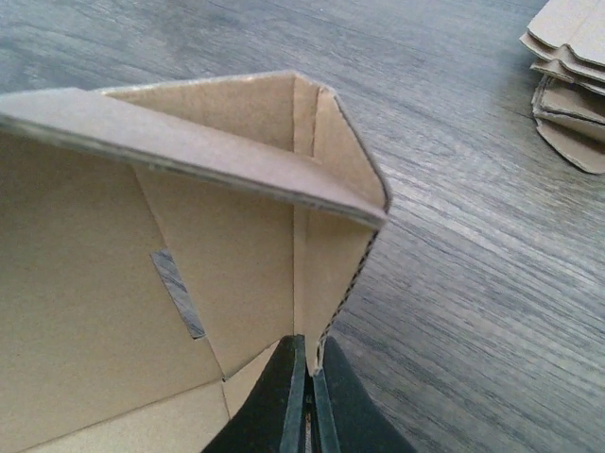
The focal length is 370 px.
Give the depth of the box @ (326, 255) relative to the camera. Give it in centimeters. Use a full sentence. The box @ (326, 255) lies at roughly 7.4 centimeters from the camera.
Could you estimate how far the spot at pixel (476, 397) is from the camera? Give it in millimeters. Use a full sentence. The spot at pixel (476, 397) is at a depth of 152 millimeters.
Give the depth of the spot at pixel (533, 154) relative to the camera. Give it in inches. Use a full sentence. Looking through the camera, the spot at pixel (533, 154) is about 9.3 inches away.
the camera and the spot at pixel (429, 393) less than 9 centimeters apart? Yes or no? No
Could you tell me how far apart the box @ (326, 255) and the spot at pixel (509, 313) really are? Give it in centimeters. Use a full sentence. As the crow flies, the box @ (326, 255) to the spot at pixel (509, 313) is 14.1 centimeters.
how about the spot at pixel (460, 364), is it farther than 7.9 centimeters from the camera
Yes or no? Yes
